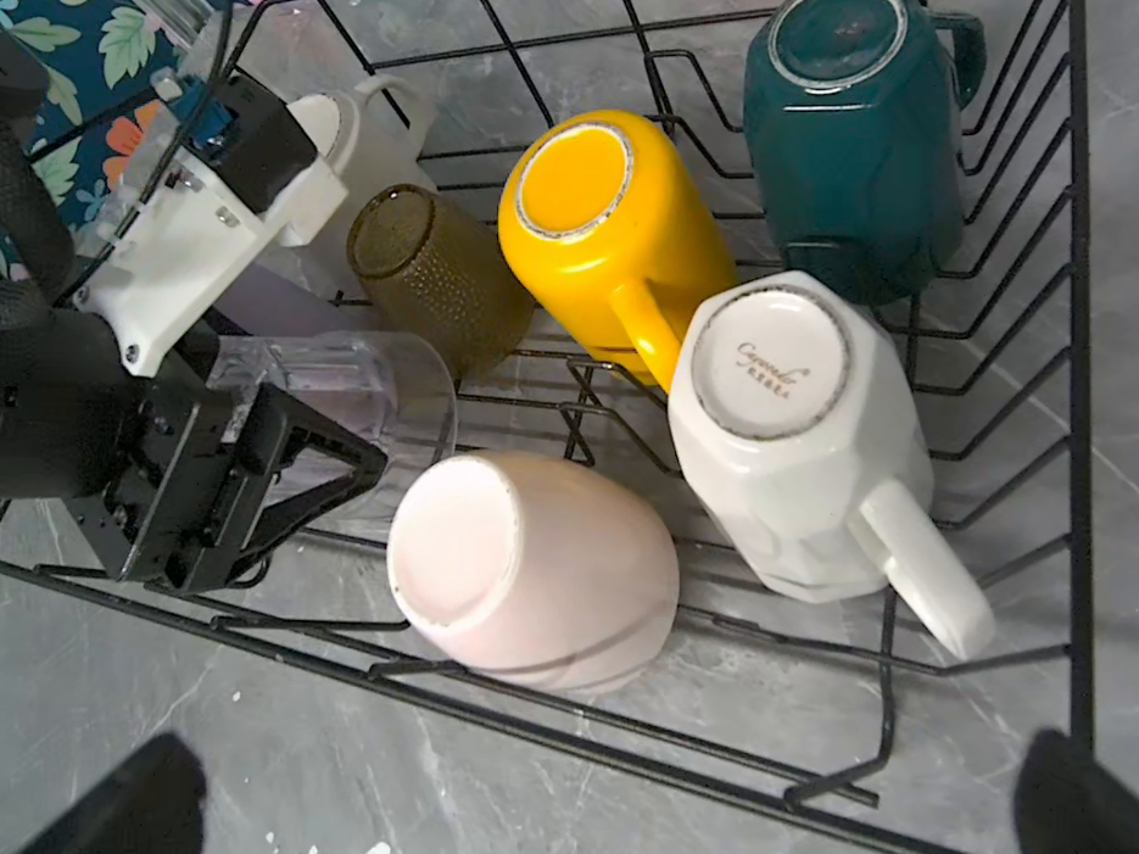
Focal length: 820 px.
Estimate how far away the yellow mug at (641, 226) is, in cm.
30.3
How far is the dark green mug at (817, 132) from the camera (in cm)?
28.8
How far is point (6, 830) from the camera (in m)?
0.454
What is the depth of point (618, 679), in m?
0.320
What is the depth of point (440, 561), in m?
0.264
